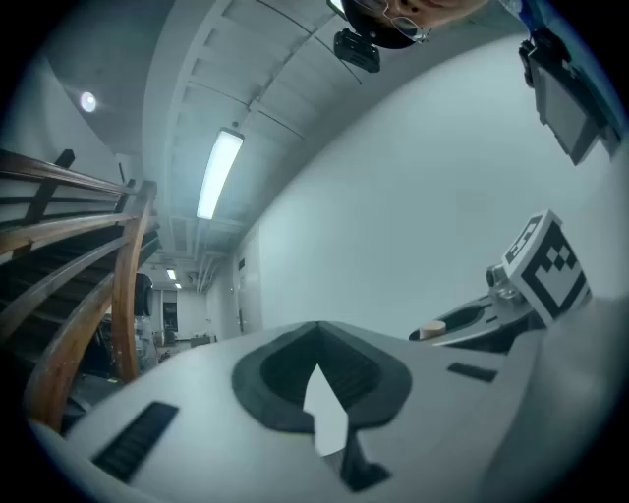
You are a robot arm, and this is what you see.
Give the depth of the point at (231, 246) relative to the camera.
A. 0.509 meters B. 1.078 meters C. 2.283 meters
C
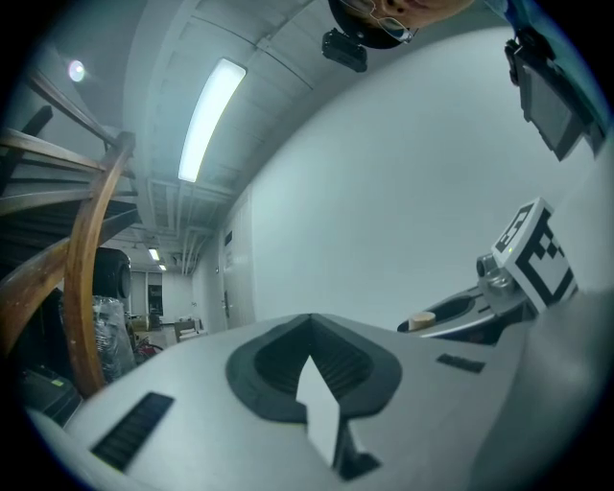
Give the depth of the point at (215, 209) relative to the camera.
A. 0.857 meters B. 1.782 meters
B
